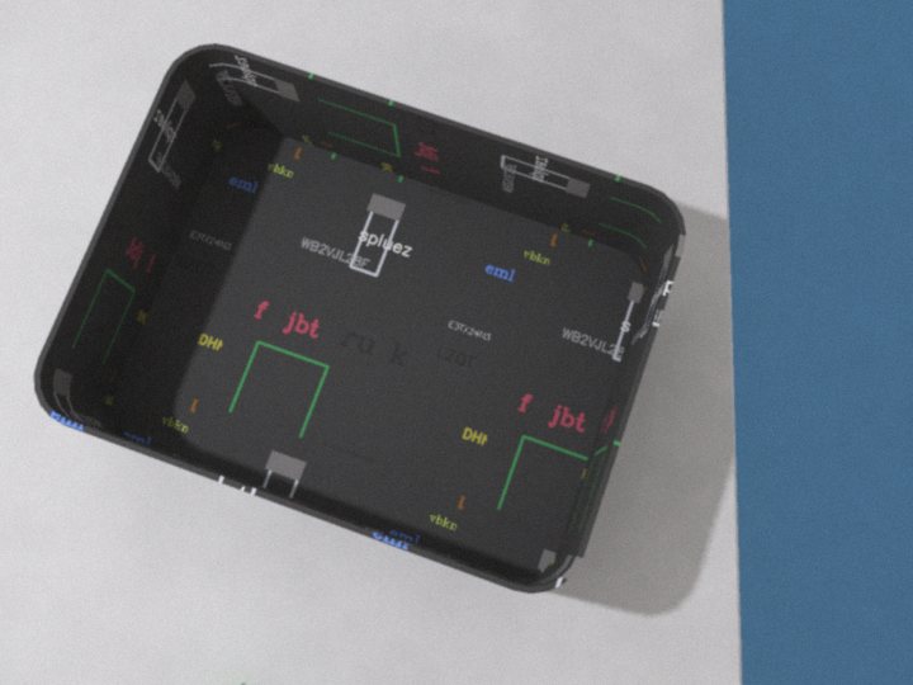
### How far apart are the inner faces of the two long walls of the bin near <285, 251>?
roughly 21.2 cm

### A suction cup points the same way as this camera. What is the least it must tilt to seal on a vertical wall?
roughly 79 deg

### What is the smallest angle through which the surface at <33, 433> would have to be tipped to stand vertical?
roughly 90 deg

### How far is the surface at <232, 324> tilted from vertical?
roughly 90 deg

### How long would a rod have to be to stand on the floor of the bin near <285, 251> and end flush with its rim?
roughly 10.4 cm

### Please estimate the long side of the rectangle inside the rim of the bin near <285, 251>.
roughly 28.4 cm

